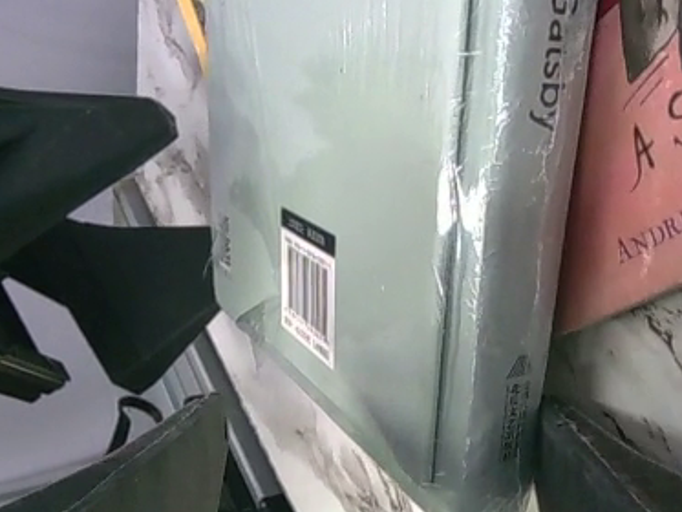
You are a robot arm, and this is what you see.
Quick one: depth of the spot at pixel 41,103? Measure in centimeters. 19 cm.
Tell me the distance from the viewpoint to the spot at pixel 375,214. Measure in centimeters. 14 cm.
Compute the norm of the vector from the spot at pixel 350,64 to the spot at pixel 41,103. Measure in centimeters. 9 cm.
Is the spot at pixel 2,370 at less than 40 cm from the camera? Yes.
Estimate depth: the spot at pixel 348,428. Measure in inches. 7 in.
